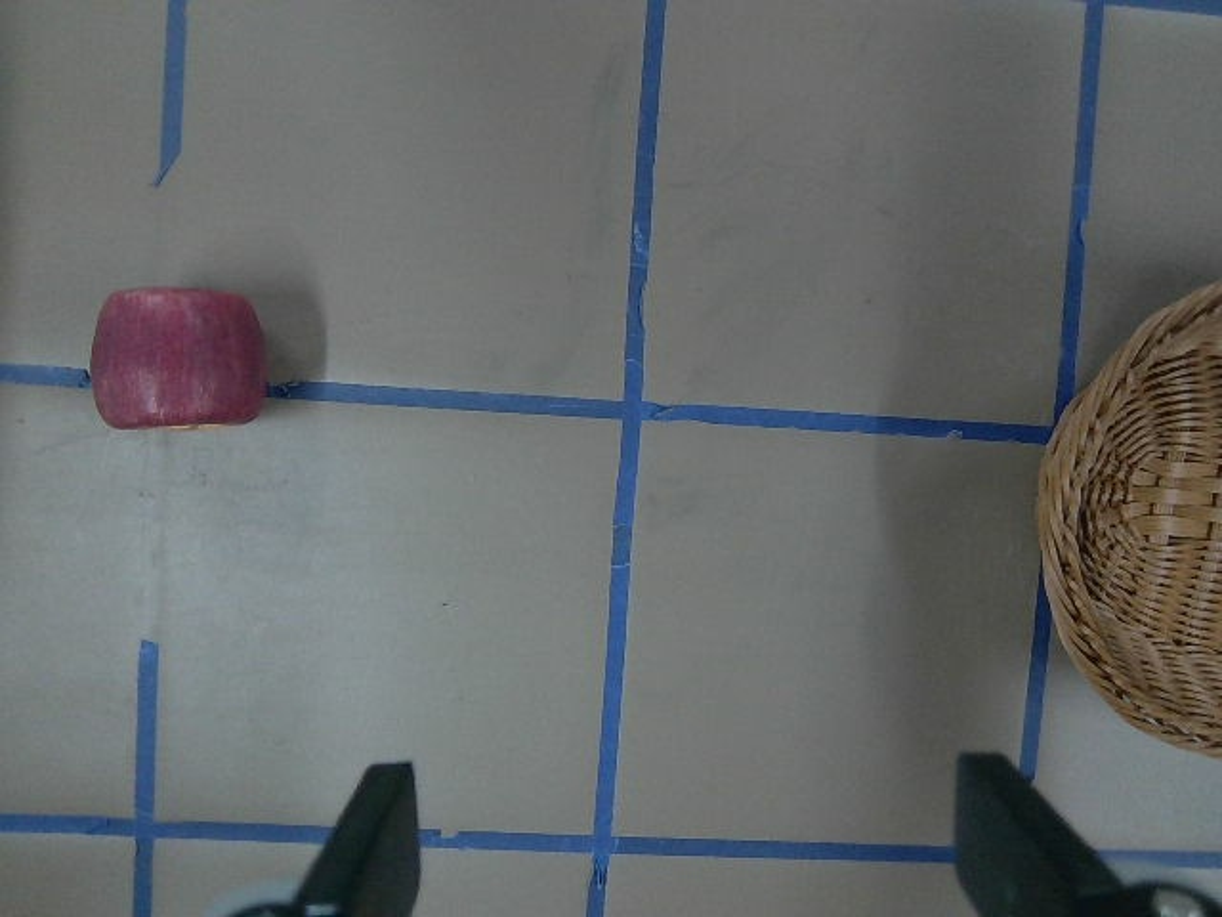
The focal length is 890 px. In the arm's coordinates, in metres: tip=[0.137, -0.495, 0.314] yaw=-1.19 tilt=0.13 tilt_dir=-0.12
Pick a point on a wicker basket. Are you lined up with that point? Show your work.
Wicker basket: at (1131, 472)
Where the gripper would land: (605, 566)
Error right in the image ≈ 0.283 m
Error up in the image ≈ 0.043 m
Image right, in the arm's axes = (cos(yaw), sin(yaw)) = (cos(-1.19), sin(-1.19)) = (0.372, -0.928)
Image up, in the arm's axes = (-sin(yaw), cos(yaw)) = (0.928, 0.372)
Move = error right × image right + error up × image up = 0.283 × (0.372, -0.928) + 0.043 × (0.928, 0.372) = (0.145, -0.247) m
New position = tip + move = (0.137, -0.495) + (0.145, -0.247) = (0.282, -0.742) m
Length of the move = √(0.145² + (-0.247)²) = 0.286 m
Lined up (within 0.02 m)? 0.286 ≥ 0.02, so no
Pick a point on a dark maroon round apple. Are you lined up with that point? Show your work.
Dark maroon round apple: at (180, 362)
Where the gripper would land: (605, 566)
Error right in the image ≈ -0.192 m
Error up in the image ≈ 0.107 m
Image right, in the arm's axes = (cos(yaw), sin(yaw)) = (cos(-1.19), sin(-1.19)) = (0.372, -0.928)
Image up, in the arm's axes = (-sin(yaw), cos(yaw)) = (0.928, 0.372)
Move = error right × image right + error up × image up = -0.192 × (0.372, -0.928) + 0.107 × (0.928, 0.372) = (0.028, 0.218) m
New position = tip + move = (0.137, -0.495) + (0.028, 0.218) = (0.165, -0.277) m
Length of the move = √(0.028² + 0.218²) = 0.220 m
Lined up (within 0.02 m)? 0.220 ≥ 0.02, so no
